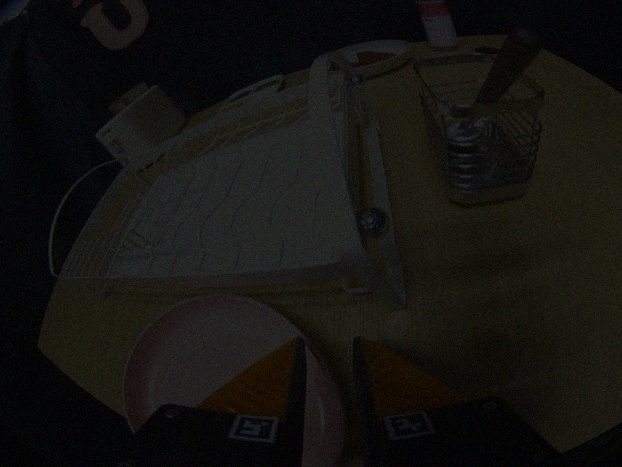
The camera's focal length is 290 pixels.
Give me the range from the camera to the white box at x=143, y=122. About 0.496 m.
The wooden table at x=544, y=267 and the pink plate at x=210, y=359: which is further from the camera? The more distant is the pink plate.
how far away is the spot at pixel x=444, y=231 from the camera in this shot Around 0.190 m.
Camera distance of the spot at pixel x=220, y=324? About 0.209 m.
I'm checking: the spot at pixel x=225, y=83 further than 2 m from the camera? no
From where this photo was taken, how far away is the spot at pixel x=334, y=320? It's 0.185 m away.
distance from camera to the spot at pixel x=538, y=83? It's 0.243 m away.
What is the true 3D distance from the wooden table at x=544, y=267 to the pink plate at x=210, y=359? Around 0.250 m.
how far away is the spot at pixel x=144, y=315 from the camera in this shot Approximately 0.267 m.
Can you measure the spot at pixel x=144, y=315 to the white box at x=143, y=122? My estimate is 0.470 m.
